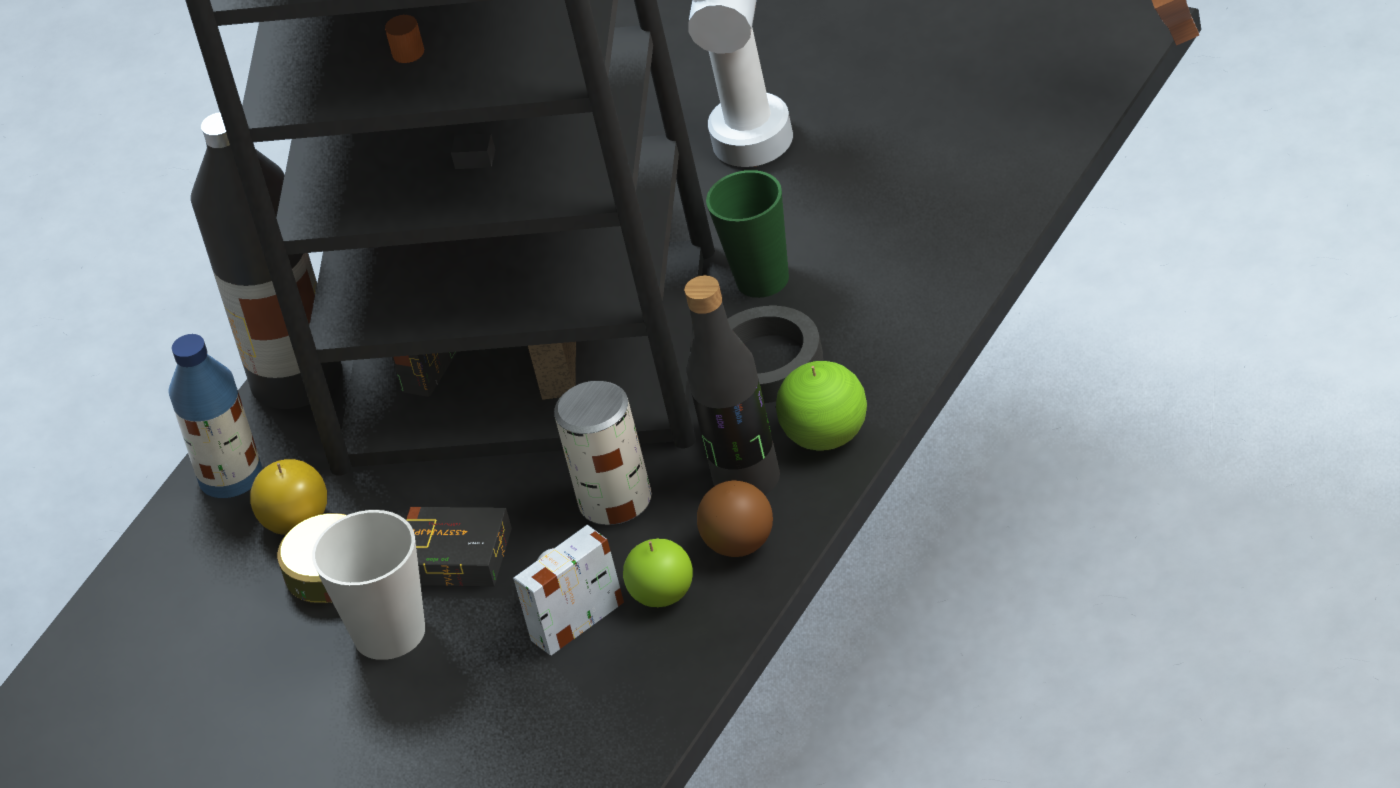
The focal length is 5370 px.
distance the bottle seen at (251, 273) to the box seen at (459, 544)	32 cm
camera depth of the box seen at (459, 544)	475 cm
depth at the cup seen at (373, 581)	461 cm
